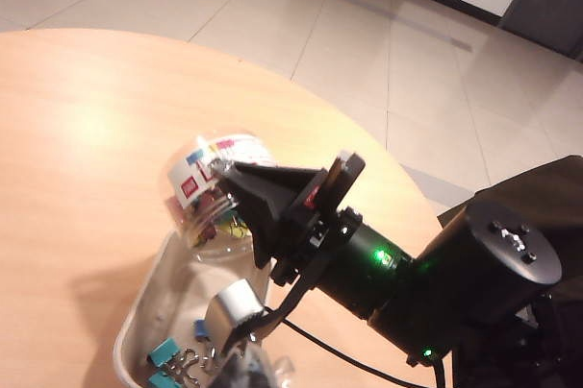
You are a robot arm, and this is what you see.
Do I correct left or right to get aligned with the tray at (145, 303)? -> The answer is left.
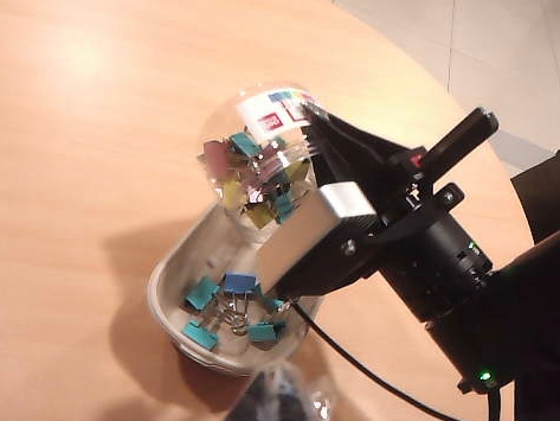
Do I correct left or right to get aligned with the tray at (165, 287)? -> The answer is left.
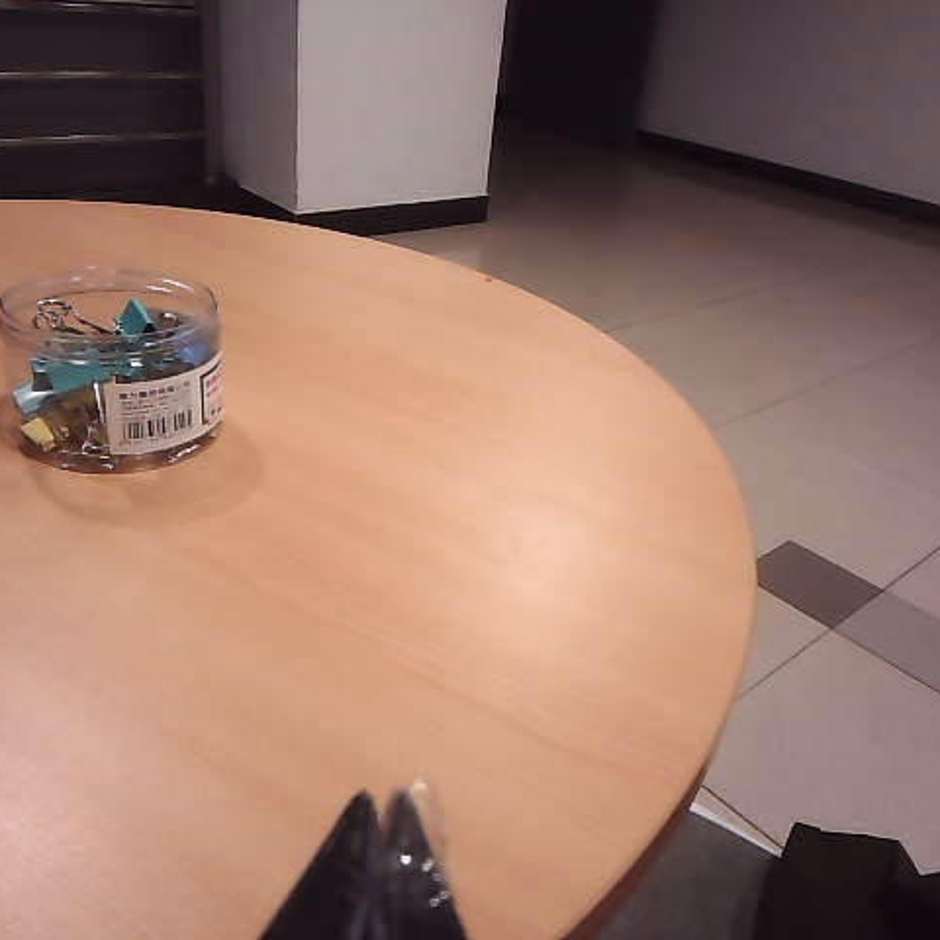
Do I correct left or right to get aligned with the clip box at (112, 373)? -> The answer is left.
